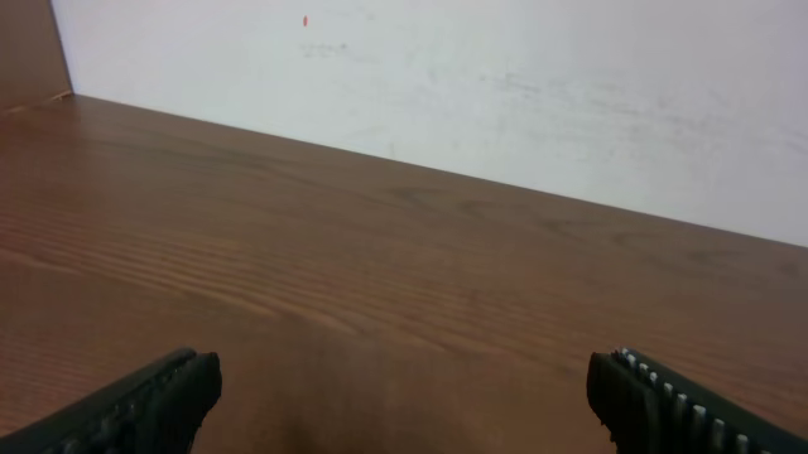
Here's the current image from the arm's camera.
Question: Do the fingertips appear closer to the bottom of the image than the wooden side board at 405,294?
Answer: Yes.

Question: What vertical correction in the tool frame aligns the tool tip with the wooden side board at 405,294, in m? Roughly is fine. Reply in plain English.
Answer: The gripper should go 0.15 metres down.

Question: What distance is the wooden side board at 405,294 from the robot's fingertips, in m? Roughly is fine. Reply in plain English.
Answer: Distance from the fingertips to the wooden side board at 405,294: 0.29 metres.

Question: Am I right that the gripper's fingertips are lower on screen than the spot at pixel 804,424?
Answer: No.

